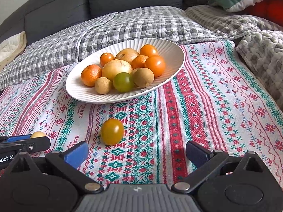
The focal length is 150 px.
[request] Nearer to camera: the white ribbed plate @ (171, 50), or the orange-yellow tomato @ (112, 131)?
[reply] The orange-yellow tomato is nearer the lens.
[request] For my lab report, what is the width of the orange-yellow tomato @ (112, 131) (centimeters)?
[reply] roughly 2.9 centimeters
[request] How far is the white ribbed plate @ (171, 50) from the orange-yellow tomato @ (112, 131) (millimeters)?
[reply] approx 181 millimeters
